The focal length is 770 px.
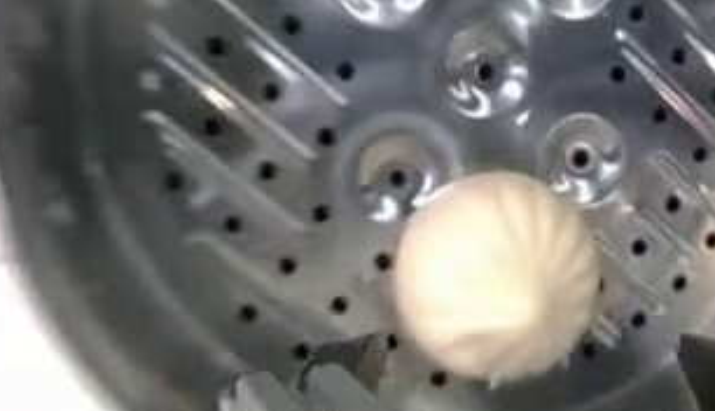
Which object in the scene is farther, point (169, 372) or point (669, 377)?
point (669, 377)

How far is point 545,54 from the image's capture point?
279mm

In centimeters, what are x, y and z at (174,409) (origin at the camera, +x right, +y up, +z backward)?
(-5.0, -5.7, -22.9)

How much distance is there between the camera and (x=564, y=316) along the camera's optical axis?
25.5cm

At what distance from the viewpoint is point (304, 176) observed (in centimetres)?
27.8

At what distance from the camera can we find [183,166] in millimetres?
270

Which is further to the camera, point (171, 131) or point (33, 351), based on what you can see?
point (33, 351)

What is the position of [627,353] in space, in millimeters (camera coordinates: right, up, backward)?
(108, -60, -295)

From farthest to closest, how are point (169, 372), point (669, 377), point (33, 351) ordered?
point (33, 351) → point (669, 377) → point (169, 372)

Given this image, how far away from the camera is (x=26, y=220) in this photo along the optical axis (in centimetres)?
21.1

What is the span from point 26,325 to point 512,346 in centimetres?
29.0

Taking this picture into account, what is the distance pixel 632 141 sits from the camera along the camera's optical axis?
11.23 inches

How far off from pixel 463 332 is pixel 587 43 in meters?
0.118

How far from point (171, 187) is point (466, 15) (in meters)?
0.118

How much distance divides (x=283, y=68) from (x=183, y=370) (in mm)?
104

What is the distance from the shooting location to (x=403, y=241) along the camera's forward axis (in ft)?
0.910

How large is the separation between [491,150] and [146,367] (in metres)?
0.139

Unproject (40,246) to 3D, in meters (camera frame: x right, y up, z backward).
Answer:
(-0.079, -0.010, -0.212)

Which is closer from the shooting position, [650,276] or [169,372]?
[169,372]

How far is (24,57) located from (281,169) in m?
0.088

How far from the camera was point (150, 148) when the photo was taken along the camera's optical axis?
0.261 metres

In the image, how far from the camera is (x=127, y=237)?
24.2 centimetres

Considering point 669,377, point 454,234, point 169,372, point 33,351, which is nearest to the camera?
point 169,372
